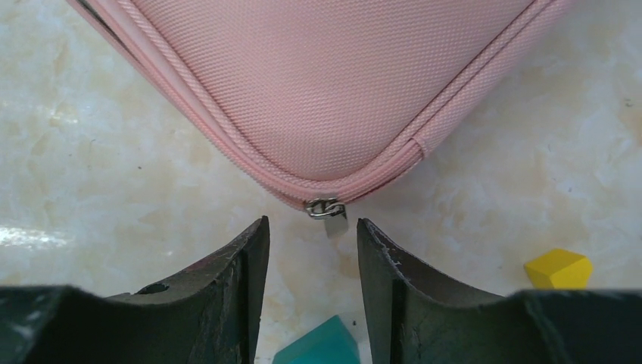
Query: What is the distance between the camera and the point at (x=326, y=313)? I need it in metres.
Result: ~0.214 metres.
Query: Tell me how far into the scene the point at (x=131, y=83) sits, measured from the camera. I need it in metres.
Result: ~0.217 metres.
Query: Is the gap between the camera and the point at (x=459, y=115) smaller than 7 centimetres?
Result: No.
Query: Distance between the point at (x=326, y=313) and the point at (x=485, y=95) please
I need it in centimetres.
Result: ~16.0 centimetres.
